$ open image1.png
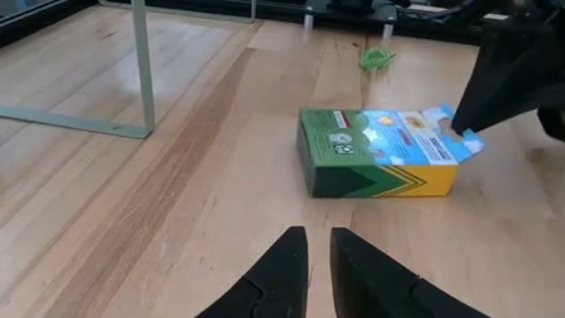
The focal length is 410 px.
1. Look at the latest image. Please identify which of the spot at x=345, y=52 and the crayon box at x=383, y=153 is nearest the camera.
crayon box at x=383, y=153
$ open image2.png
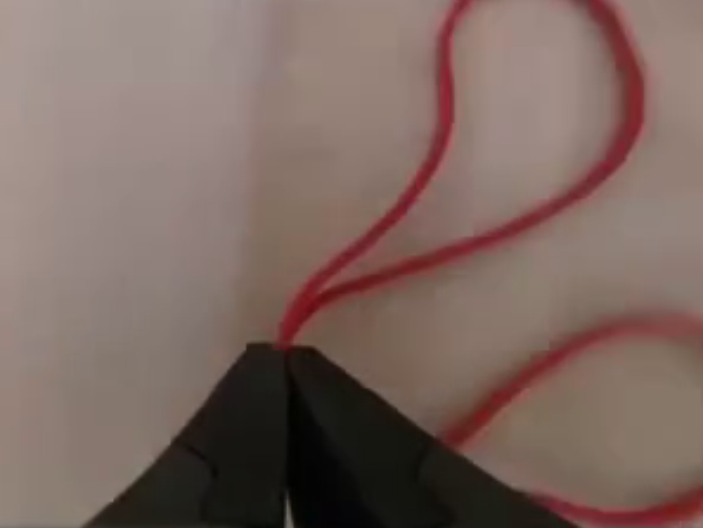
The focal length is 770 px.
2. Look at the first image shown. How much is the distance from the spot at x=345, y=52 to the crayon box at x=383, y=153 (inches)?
10.3
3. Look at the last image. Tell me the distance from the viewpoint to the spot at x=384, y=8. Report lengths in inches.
4.4
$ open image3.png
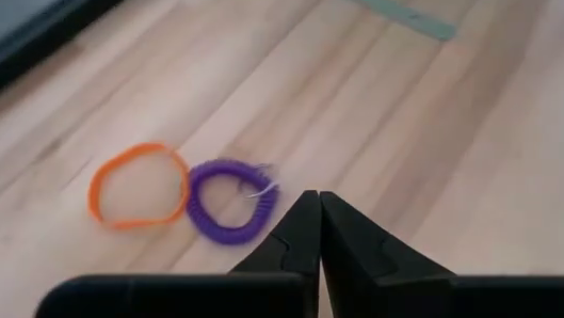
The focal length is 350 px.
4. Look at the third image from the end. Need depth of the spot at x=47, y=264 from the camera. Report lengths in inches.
8.3
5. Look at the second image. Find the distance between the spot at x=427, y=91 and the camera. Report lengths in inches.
4.4
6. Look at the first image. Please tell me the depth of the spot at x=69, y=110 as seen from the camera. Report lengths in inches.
13.5
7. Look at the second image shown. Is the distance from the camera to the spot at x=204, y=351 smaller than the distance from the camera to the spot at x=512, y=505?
nope
